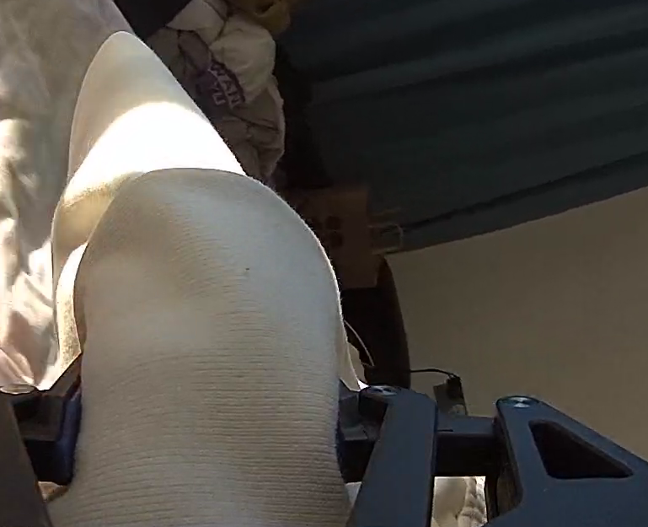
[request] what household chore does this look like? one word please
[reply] laundry
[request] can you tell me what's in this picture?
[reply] a black gripper is around a piece of cream ribbed fabric that looks like a sock, with sunlit white cloth on the left and a dark teal curtain in the background.
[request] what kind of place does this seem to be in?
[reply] a room in a home
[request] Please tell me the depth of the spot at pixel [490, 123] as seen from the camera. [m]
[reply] 1.95 metres
